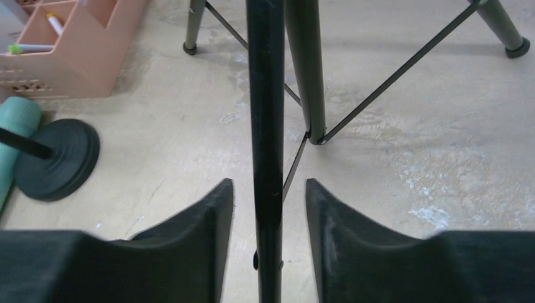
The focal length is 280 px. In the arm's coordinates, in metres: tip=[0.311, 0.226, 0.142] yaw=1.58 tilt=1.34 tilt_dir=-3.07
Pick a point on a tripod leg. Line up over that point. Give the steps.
Tripod leg: at (188, 43)
Where the gripper would land: (302, 227)
Error right in the image ≈ -0.137 m
Error up in the image ≈ 0.236 m
Image right, in the arm's axes = (cos(yaw), sin(yaw)) = (cos(1.58), sin(1.58)) = (-0.009, 1.000)
Image up, in the arm's axes = (-sin(yaw), cos(yaw)) = (-1.000, -0.009)
Move = error right * image right + error up * image up = -0.137 * (-0.009, 1.000) + 0.236 * (-1.000, -0.009) = (-0.235, -0.139) m
Goal = tip + move = (0.311, 0.226) + (-0.235, -0.139) = (0.076, 0.087) m
Length of the move = sqrt((-0.235)^2 + (-0.139)^2) = 0.273 m
Lined up already (within 0.02 m)? 0.273 >= 0.02, so no
